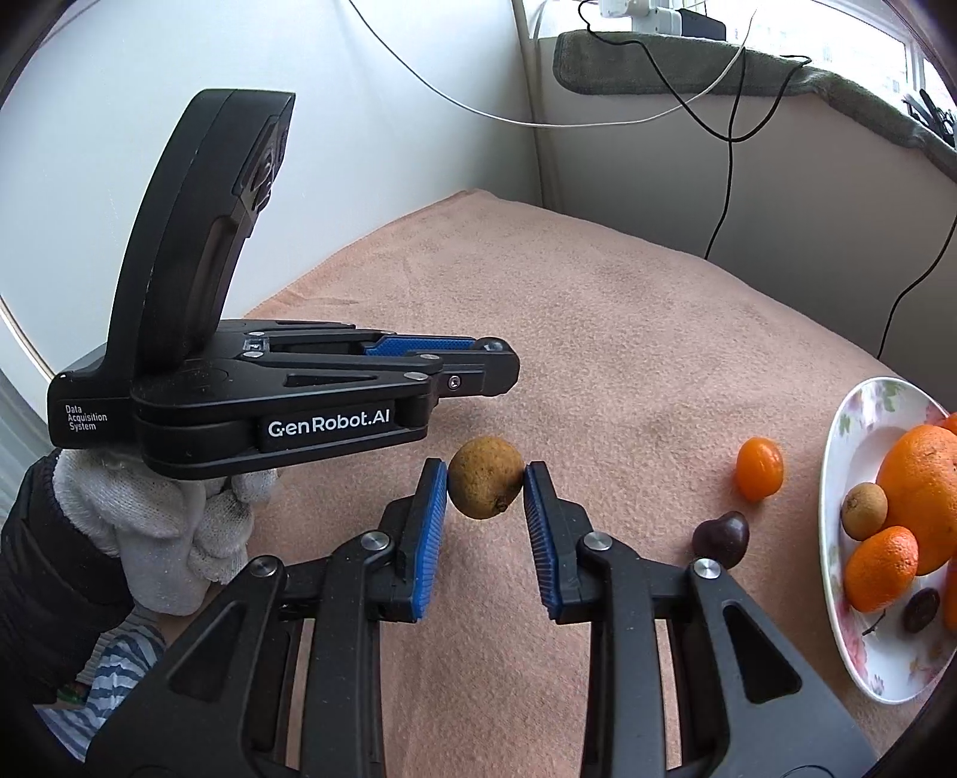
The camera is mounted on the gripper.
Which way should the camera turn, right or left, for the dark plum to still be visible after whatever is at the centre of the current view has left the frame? Right.
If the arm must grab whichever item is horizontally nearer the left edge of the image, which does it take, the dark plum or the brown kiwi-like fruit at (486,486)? The brown kiwi-like fruit.
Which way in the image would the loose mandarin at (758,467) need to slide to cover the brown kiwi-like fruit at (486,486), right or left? Left.
